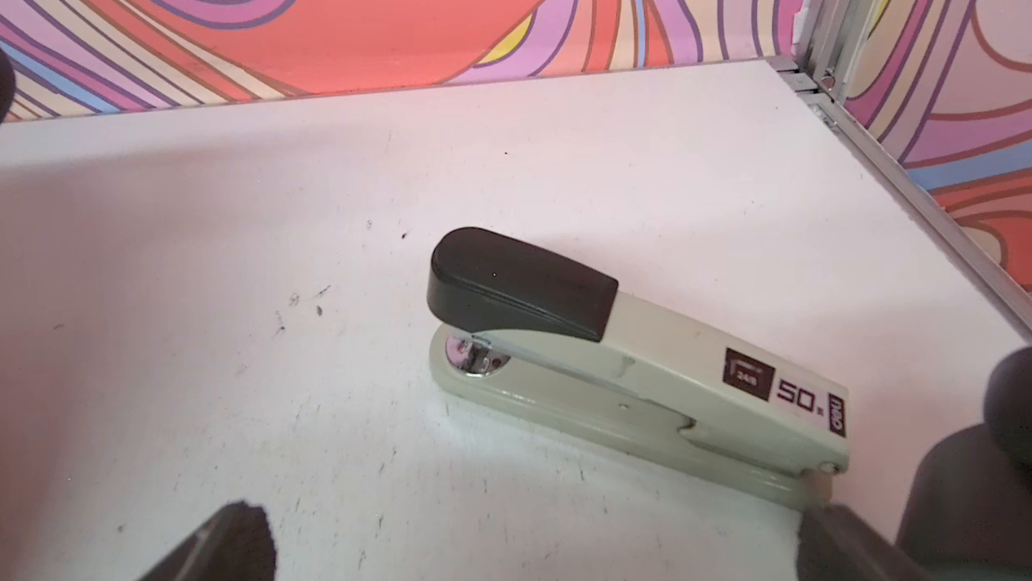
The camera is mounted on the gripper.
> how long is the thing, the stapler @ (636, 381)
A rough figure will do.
around 15 centimetres
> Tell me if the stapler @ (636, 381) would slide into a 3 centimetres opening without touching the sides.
no
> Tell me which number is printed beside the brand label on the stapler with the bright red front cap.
The stapler's front cap is black, not bright red, and the number printed on it is 50.
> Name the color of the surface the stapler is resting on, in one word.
White
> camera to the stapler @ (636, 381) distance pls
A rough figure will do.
around 19 centimetres
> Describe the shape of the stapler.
It is long and narrow, with a rounded front end and an upper arm above a flat base.
